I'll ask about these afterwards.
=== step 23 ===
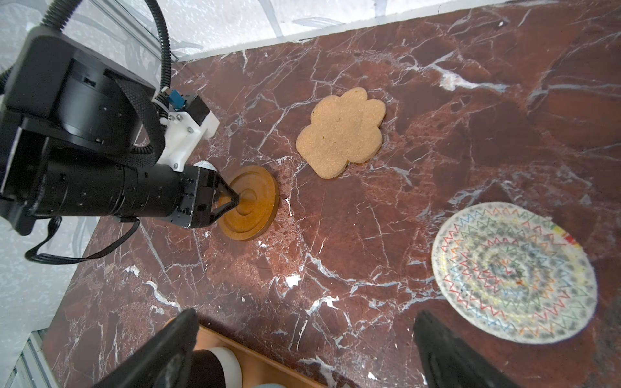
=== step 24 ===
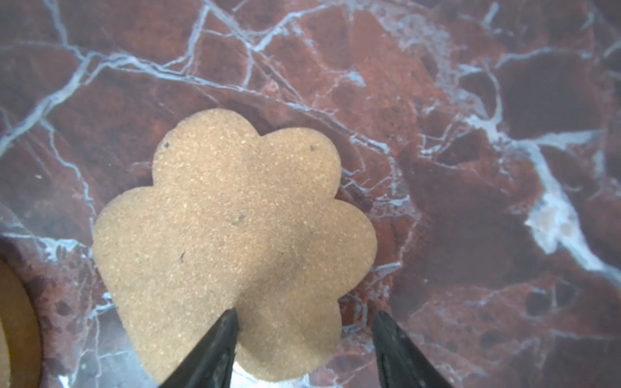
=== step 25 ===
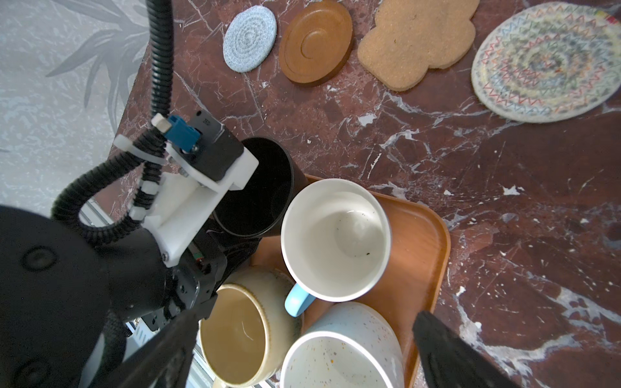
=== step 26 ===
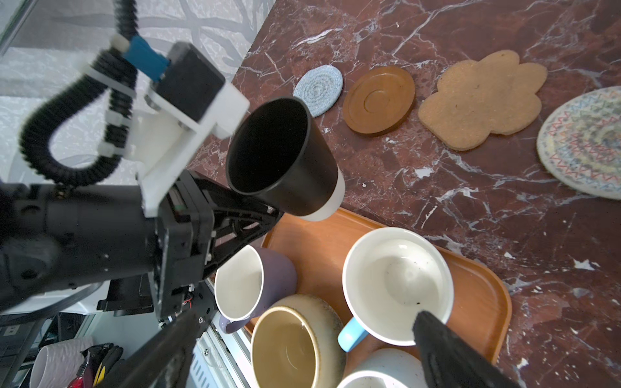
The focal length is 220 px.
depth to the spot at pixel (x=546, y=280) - 21 centimetres
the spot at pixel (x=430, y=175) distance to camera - 28 centimetres
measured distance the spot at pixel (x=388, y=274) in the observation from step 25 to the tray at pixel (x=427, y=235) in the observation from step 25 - 6 centimetres
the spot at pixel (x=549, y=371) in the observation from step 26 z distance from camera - 19 centimetres
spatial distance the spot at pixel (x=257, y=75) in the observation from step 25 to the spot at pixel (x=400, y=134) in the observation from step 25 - 24 centimetres
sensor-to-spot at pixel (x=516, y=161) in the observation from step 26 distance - 24 centimetres
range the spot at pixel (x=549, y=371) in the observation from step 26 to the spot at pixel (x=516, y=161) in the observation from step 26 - 19 centimetres
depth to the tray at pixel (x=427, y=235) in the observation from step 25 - 22 centimetres
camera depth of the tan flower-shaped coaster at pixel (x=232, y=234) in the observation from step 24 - 10 centimetres
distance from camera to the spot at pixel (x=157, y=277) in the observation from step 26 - 14 centimetres
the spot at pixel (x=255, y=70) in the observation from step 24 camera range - 10 centimetres
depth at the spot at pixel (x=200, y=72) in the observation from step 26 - 12 centimetres
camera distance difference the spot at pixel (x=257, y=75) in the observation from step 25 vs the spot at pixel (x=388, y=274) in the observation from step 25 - 12 centimetres
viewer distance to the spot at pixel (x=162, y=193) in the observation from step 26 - 13 centimetres
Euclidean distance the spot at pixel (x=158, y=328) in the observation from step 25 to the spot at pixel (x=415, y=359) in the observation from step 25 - 23 centimetres
